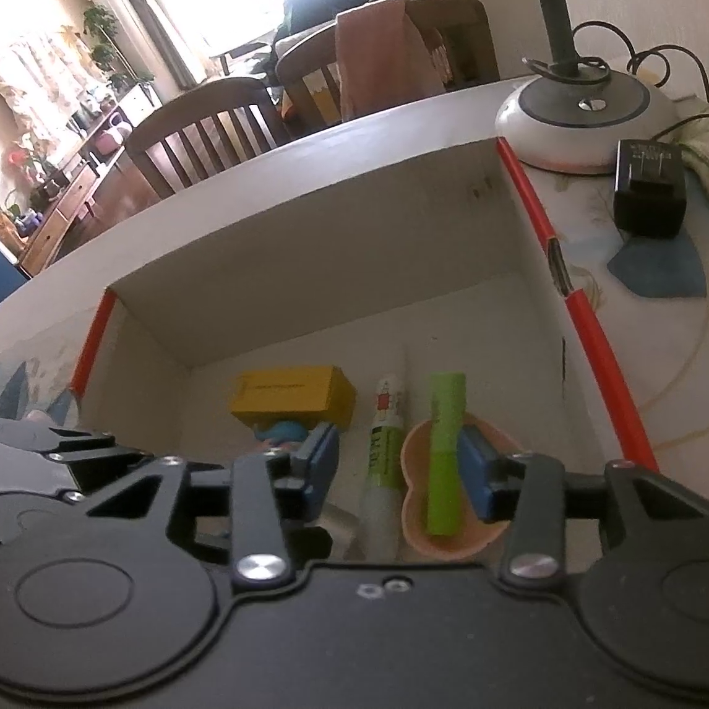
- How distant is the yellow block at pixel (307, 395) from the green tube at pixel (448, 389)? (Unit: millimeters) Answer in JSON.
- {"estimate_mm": 82}
